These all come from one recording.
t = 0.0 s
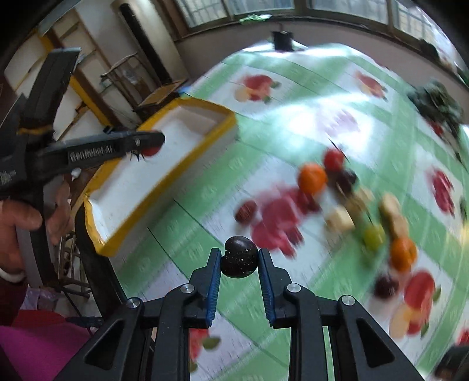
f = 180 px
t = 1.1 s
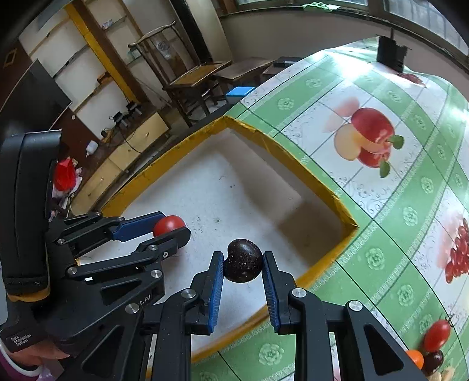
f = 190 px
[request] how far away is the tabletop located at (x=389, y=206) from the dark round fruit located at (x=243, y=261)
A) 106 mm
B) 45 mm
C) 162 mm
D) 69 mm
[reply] C) 162 mm
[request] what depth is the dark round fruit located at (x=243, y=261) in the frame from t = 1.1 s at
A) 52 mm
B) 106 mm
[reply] B) 106 mm
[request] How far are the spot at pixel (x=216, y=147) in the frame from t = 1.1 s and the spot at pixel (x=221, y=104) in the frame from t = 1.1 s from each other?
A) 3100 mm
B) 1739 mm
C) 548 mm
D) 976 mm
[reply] B) 1739 mm
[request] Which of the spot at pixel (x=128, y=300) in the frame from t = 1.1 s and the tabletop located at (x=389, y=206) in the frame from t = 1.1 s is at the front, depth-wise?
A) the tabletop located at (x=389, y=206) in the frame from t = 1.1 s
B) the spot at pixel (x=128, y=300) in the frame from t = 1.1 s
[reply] B) the spot at pixel (x=128, y=300) in the frame from t = 1.1 s
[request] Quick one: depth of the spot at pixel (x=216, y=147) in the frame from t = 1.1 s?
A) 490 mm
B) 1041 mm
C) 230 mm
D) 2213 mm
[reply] C) 230 mm
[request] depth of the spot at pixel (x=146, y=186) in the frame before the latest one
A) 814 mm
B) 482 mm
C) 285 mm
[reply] C) 285 mm
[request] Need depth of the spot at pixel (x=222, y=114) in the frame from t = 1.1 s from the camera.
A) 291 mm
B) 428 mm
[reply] A) 291 mm
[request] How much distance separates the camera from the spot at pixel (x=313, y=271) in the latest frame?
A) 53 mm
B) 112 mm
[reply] B) 112 mm
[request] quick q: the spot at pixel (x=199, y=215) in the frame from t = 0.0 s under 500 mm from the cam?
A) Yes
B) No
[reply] A) Yes
